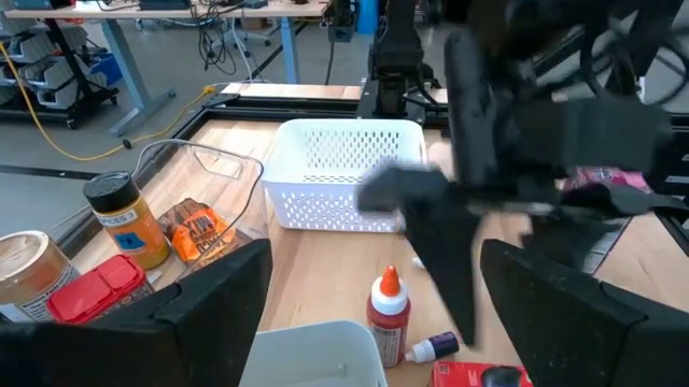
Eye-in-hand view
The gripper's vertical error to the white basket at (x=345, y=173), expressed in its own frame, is 10 centimetres down.
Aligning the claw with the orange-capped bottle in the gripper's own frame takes 2 centimetres to the right and 12 centimetres down.
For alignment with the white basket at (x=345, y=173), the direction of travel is left.
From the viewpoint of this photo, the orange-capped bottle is 26 centimetres away.
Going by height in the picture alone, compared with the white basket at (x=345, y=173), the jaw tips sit lower.
